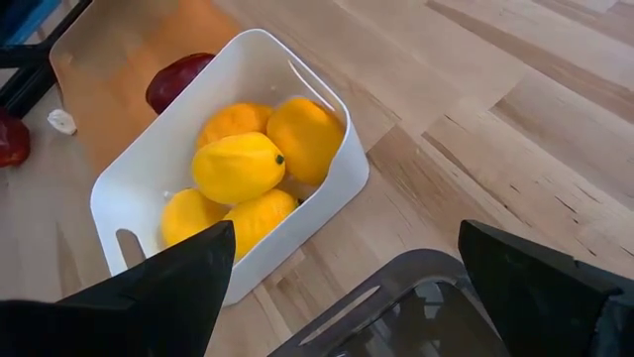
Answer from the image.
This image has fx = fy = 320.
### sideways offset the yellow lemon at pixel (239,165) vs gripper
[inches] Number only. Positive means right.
-2.6

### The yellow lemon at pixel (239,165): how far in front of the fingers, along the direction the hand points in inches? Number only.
4.0

